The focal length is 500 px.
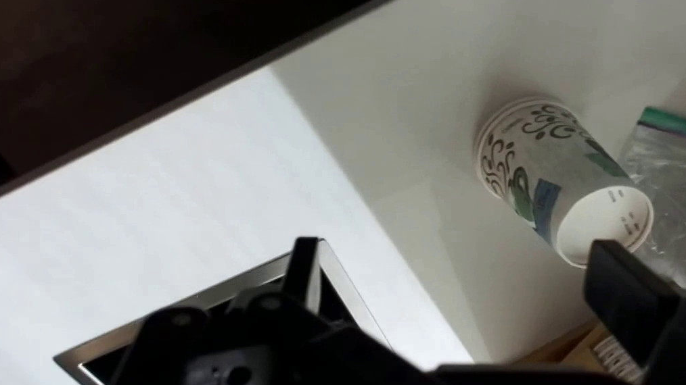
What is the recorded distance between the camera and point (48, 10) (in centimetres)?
108.1

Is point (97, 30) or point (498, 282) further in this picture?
point (97, 30)

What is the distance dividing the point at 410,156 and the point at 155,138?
0.195 m

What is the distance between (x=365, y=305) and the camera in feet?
1.508

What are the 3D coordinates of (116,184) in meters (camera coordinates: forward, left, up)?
(0.391, 0.175, 0.006)

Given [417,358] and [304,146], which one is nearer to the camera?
[304,146]

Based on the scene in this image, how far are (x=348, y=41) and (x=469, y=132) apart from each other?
11.6 cm

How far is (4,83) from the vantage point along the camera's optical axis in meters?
1.141

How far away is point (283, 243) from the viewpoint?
0.424m

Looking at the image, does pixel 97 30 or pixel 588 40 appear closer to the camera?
pixel 588 40

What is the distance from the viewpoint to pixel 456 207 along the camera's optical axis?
16.35 inches

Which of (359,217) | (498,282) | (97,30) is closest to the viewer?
(359,217)

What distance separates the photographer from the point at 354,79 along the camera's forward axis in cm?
36.2

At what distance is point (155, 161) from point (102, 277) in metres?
0.126

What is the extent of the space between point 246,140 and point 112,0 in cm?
89.5

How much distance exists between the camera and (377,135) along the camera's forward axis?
0.383 meters

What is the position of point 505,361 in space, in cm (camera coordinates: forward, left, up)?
(50.2, -16.7, -17.4)

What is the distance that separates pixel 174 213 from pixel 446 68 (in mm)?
241

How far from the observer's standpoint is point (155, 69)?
1.148 m

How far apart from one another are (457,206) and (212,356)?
333mm

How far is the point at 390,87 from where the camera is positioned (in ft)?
1.201

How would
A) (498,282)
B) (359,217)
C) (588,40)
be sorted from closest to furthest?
1. (588,40)
2. (359,217)
3. (498,282)

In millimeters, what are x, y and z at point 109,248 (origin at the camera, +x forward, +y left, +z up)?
(418, 193, -47)
